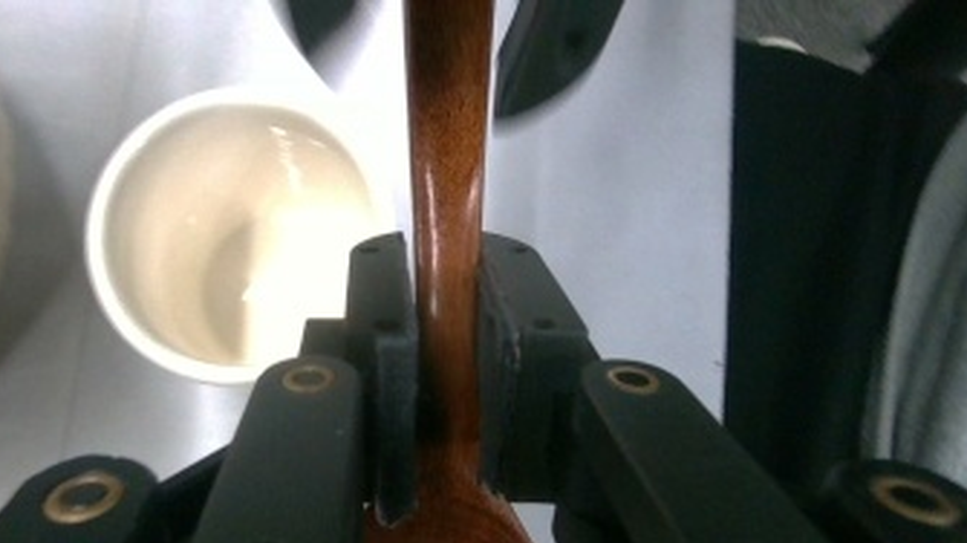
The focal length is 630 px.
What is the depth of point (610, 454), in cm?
7.0
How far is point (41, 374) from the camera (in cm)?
19.3
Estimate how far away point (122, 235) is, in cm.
13.3
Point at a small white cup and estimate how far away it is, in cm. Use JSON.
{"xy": [238, 200], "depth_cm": 17.3}
